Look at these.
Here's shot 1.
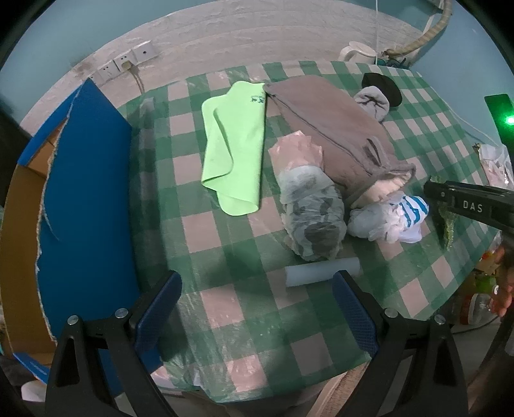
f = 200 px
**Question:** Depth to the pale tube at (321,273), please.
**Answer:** 0.158 m

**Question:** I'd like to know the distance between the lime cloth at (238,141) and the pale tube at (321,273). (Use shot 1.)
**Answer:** 0.162 m

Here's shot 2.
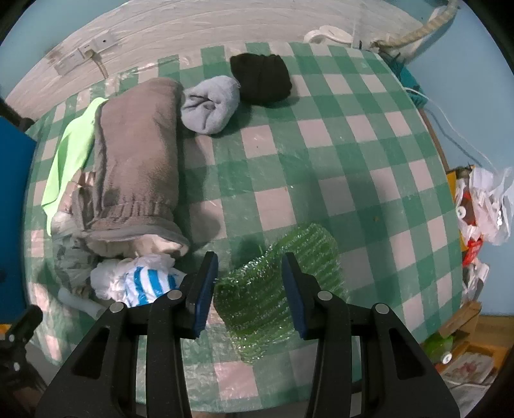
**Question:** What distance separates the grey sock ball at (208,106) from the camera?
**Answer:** 0.164 m

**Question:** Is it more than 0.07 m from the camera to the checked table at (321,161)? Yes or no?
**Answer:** Yes

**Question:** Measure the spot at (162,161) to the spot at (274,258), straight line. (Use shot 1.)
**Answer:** 0.154 m

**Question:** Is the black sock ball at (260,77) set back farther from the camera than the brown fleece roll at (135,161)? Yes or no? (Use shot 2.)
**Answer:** Yes

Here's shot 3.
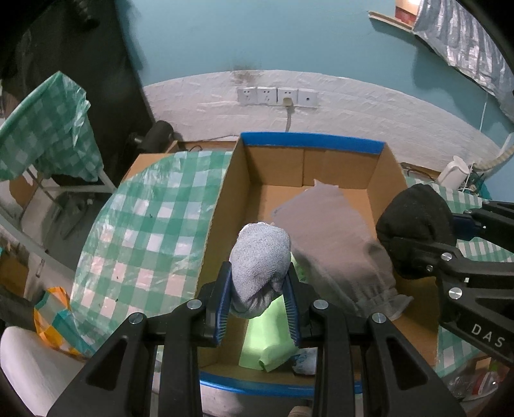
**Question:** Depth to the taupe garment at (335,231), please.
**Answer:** 0.224 m

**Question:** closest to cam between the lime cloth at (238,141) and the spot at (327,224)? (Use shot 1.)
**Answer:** The spot at (327,224)

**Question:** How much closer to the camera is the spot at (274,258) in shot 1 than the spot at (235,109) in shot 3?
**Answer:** 0.633 m

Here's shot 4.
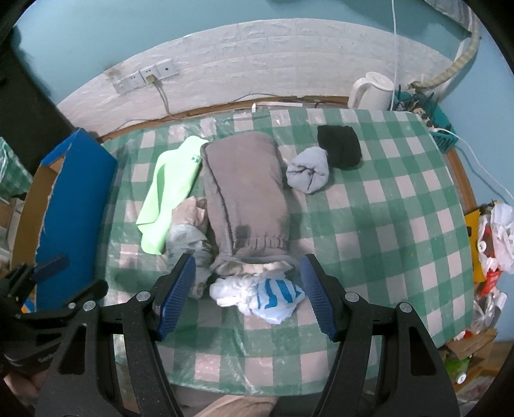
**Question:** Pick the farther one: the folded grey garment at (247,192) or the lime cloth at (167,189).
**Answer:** The lime cloth

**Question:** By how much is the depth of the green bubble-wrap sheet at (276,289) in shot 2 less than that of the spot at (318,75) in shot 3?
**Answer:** 0.469 m

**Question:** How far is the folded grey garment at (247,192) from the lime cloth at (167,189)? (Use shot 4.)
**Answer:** 0.131 m

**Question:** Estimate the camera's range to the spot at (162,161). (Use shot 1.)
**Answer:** 0.192 m

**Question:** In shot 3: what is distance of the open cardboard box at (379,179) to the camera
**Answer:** 0.268 m

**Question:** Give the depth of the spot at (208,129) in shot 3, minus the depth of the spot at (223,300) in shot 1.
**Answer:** 0.764 m

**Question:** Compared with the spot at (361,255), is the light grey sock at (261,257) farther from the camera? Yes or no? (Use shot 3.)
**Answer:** No

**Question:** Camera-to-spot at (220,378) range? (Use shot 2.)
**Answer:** 0.116 m

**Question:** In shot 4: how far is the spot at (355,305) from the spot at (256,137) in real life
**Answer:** 0.250 m

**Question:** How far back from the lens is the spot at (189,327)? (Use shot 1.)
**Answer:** 0.149 m

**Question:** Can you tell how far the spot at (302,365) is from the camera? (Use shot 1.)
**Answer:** 0.136 m

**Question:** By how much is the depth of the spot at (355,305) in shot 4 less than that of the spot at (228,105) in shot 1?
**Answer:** 0.159 m

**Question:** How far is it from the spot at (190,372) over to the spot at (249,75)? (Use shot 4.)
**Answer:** 0.917 m

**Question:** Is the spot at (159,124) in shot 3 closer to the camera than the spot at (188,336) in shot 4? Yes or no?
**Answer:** No

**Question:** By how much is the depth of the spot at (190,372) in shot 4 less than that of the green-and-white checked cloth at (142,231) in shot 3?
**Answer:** 0.159 m

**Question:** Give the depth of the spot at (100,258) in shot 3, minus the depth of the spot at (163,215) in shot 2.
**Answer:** 0.154 m

